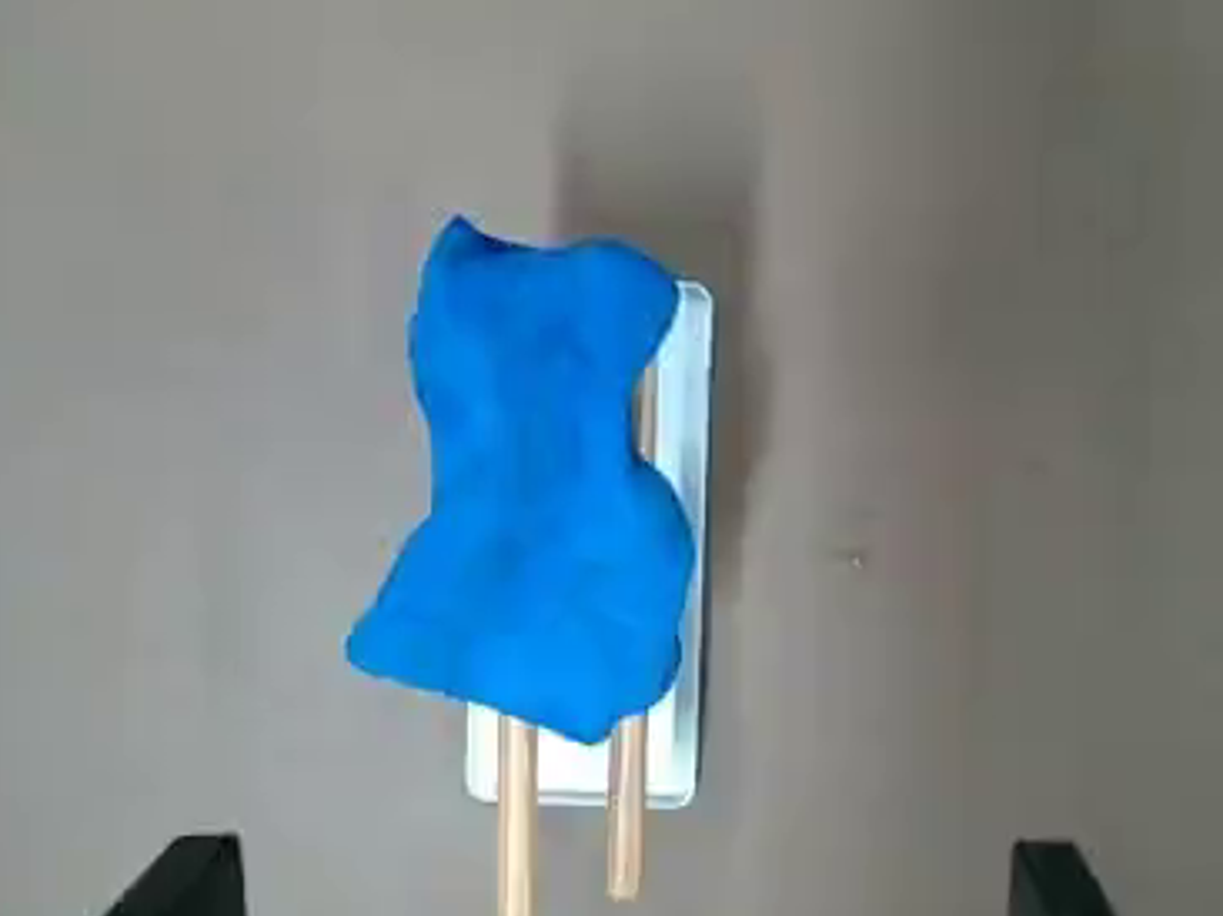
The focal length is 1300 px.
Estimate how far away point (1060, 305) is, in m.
0.58
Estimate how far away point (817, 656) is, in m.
0.59
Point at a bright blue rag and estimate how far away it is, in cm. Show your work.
Pixel: (532, 603)
Endpoints: (501, 711), (595, 242)
Apparent size = √((595 - 501)² + (711 - 242)²) = 478 px
True size ≈ 15.8 cm
Distance = focal length · true size / apparent size = 1300 · 15.8 / 478 = 43.0 cm
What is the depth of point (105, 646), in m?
0.59
